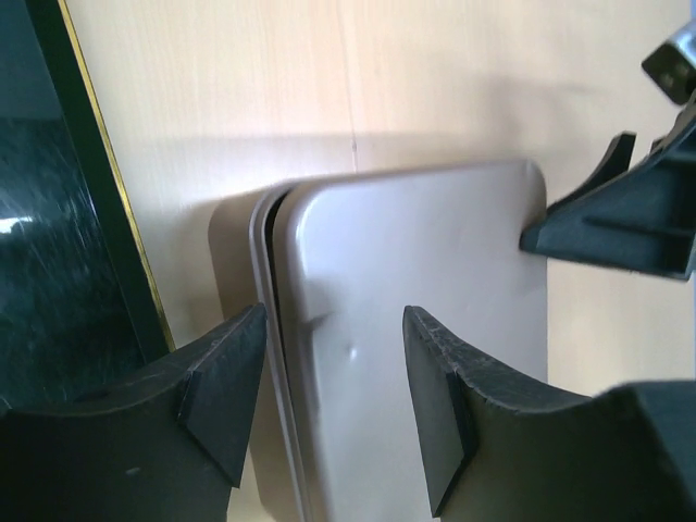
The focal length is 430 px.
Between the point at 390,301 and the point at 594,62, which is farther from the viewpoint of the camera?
the point at 594,62

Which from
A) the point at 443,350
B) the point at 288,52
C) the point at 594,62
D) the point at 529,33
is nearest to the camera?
the point at 443,350

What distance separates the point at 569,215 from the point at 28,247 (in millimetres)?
256

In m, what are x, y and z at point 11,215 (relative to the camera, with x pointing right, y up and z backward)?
(-0.131, 0.020, -0.162)

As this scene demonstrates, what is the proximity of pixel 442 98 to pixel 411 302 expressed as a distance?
0.178m

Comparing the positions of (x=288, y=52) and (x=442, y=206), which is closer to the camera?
(x=442, y=206)

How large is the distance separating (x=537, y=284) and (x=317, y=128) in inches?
6.31

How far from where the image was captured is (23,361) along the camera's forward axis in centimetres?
16.6

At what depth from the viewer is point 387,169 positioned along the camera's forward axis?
272 mm

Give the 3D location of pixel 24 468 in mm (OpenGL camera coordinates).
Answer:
(-36, -22, -47)

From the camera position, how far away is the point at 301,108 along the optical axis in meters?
0.235

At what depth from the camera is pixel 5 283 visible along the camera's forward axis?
0.162 meters

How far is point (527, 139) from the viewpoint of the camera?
362 mm

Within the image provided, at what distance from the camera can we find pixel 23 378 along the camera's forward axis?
166mm

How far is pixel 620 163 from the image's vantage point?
0.305 meters

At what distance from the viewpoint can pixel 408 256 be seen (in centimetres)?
18.7

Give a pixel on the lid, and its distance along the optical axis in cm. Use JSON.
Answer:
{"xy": [381, 261], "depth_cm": 17.7}

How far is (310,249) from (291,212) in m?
0.015
